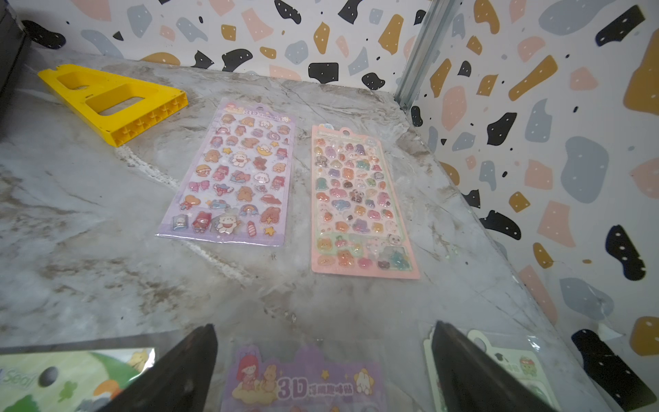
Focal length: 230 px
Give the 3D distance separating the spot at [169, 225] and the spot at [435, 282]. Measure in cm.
about 22.3 cm

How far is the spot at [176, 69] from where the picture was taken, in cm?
about 32.5 cm

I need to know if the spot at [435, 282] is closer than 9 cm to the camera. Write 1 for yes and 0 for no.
0

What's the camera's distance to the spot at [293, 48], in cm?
about 38.3 cm

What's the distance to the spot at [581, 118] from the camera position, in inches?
about 9.0 in

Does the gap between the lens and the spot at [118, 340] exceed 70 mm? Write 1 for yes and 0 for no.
1

